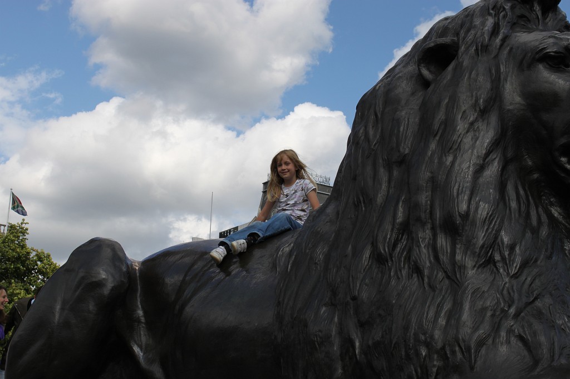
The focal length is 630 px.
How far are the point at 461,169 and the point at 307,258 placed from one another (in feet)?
2.83

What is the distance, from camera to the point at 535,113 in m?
2.47

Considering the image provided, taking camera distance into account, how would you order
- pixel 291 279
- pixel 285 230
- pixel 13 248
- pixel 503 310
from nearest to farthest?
pixel 503 310
pixel 291 279
pixel 285 230
pixel 13 248

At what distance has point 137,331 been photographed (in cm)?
367

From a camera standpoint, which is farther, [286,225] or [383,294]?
[286,225]

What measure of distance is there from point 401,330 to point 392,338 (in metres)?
0.05

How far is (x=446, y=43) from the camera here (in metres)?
2.76

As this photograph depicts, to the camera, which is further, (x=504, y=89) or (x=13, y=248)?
(x=13, y=248)

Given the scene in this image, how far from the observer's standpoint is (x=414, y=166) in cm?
259

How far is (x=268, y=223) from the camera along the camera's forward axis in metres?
3.63

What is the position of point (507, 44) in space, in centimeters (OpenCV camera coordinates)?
(92, -60, 260)

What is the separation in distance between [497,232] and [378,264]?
1.59 ft

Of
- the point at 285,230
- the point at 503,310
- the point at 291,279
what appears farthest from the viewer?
the point at 285,230

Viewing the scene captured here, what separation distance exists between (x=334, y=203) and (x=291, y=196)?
1945 mm

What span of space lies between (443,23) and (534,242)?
44.5 inches

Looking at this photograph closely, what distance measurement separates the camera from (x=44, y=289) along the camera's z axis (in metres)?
3.80

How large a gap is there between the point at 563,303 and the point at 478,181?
0.54 metres

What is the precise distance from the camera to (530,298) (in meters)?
2.29

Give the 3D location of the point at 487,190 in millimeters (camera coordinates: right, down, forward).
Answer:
(782, 3, 2432)

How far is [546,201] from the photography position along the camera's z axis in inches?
98.8

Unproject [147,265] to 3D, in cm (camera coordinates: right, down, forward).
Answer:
(-83, 46, 379)

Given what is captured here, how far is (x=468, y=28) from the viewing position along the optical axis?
2.73 metres

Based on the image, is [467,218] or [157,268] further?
[157,268]
